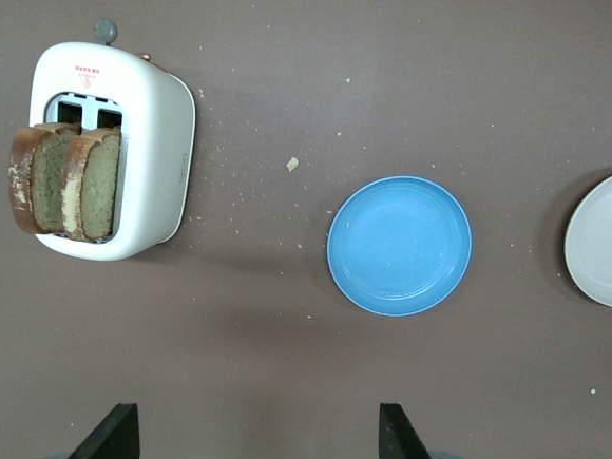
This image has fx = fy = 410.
Question: Suppose the grey knob was the goal and the gripper had been traveling to the right as the camera sees it. Has it stopped short or overshot?
Answer: overshot

Question: If this photo were printed and then turned round through a full circle, which side would the grey knob be on, left or right?
Answer: left

